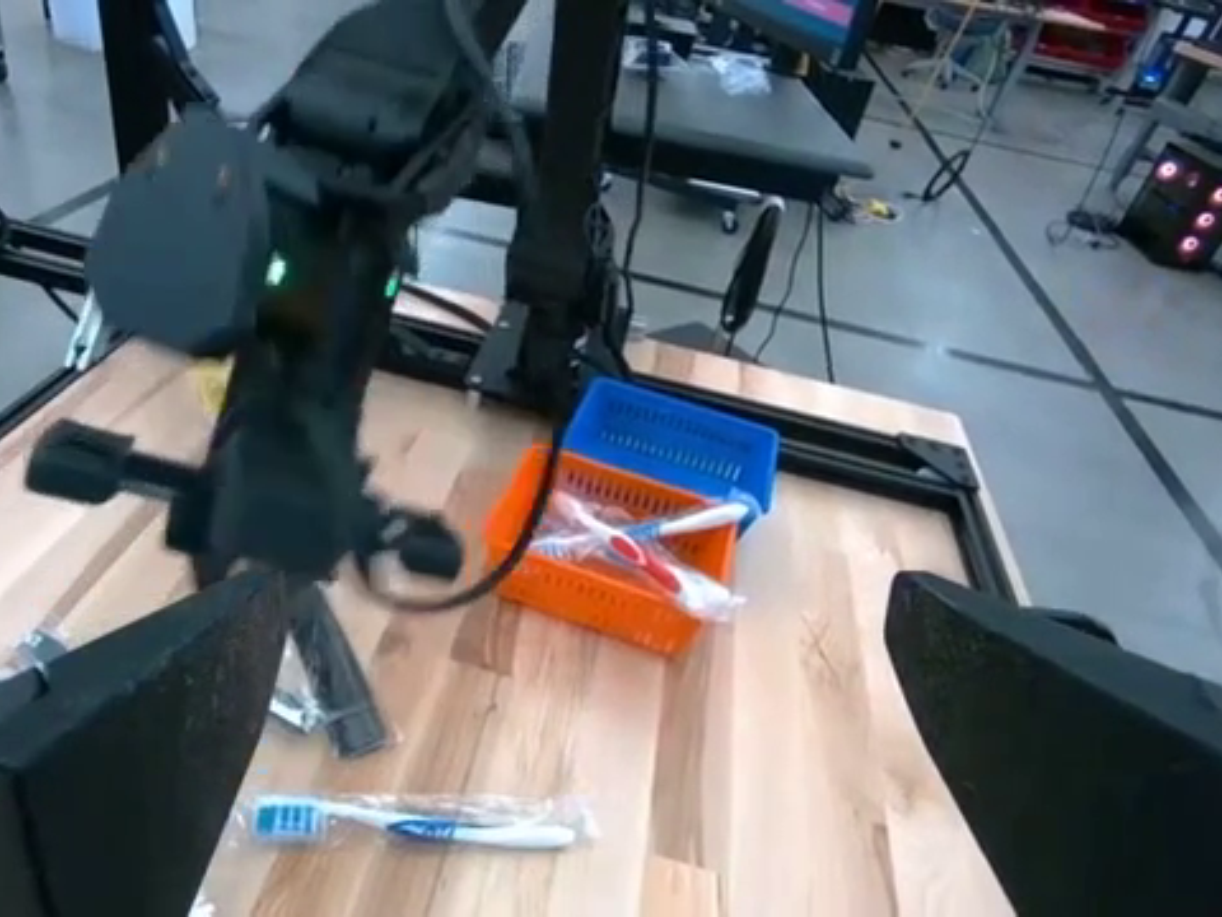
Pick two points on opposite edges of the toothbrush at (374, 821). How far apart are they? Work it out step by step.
Real size: about 16.1 cm
Edge pixels: (253, 817), (574, 828)
Apparent size = sqrt((574 - 253)^2 + (828 - 817)^2) = 321 px
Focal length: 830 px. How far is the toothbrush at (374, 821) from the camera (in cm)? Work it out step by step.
Distance from the camera = focal length * real size / apparent size = 830 * 16.1 / 321 = 41.6 cm
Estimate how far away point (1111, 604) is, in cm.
198.2
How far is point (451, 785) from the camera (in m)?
0.438
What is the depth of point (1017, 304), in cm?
340.1
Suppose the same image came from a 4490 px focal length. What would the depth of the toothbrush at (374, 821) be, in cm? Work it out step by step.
Distance from the camera = focal length * real size / apparent size = 4490 * 16.1 / 321 = 225.2 cm
